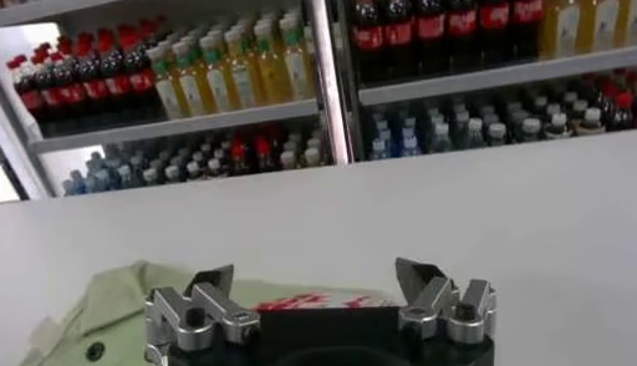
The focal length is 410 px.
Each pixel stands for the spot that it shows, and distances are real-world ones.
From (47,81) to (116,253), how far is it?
3.005ft

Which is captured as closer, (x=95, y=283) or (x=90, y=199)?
(x=95, y=283)

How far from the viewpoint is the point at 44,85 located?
3.697 feet

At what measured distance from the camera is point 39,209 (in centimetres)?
59.8

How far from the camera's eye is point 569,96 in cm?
110.1

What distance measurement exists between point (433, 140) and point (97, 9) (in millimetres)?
1149

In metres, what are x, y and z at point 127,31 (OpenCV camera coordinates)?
(-0.552, -0.436, 1.171)

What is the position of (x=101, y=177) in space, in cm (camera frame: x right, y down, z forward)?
(-66.5, -1.7, 123.8)

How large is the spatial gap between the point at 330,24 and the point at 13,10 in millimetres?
869

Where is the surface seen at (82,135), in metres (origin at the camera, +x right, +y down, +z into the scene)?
(-0.681, -0.138, 1.165)

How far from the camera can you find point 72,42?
126.5cm

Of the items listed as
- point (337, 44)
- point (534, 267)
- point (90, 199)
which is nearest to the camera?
point (534, 267)

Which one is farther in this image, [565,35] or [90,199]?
[565,35]

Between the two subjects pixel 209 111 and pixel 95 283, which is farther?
pixel 209 111

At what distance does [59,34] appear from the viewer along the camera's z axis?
144.4 cm

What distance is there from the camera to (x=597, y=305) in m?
0.296

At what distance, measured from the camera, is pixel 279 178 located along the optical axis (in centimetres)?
54.5

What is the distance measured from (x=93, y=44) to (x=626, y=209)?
1.274 m

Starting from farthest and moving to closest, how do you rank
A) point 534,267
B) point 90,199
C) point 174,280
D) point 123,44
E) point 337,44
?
point 123,44 → point 337,44 → point 90,199 → point 174,280 → point 534,267

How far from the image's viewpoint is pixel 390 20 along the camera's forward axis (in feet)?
3.177

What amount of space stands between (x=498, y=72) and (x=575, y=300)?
78.1 centimetres

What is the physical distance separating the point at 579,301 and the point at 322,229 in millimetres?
229

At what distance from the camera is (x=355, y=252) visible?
0.390m
